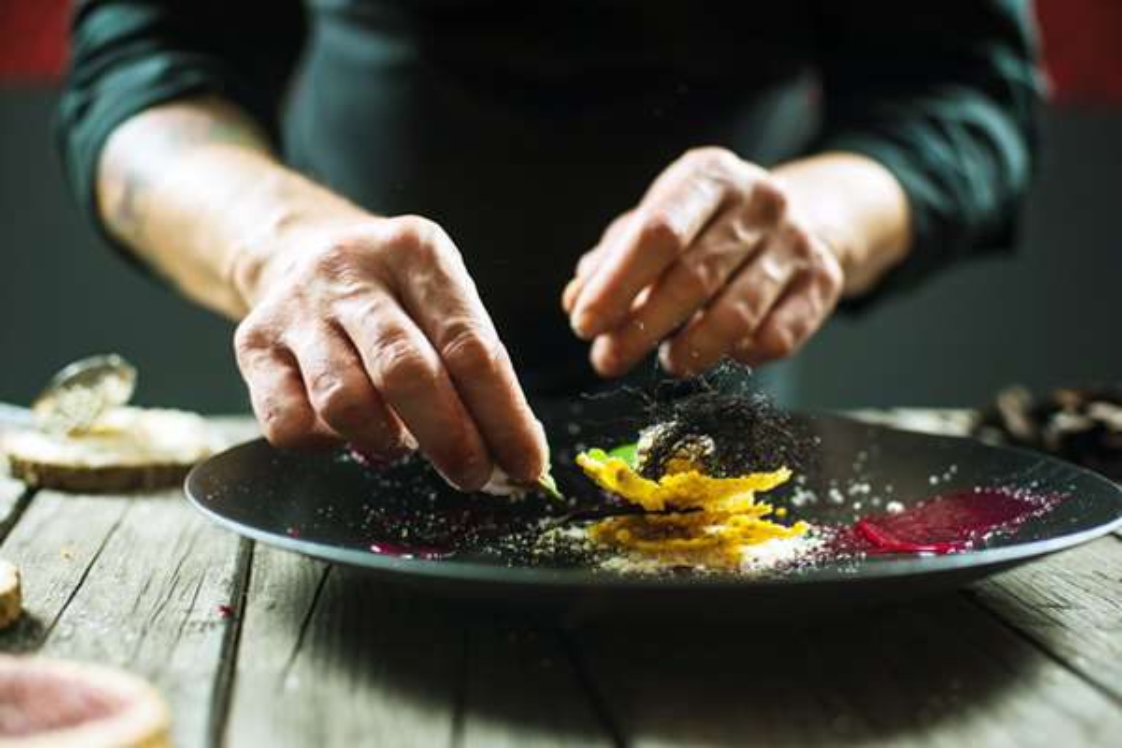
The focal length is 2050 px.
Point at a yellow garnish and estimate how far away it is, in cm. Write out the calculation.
Position in the image: (689, 511)
Edge pixels: (578, 464), (808, 528)
Span in pixels = sqrt((808 - 578)^2 + (528 - 464)^2) = 239 px
Physical span ≈ 8.0 cm
Depth = focal length * physical span / span in pixels = 2050 * 8.0 / 239 = 68.6 cm
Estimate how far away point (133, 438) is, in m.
0.859
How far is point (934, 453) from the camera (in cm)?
79.0
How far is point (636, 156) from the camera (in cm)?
101.1
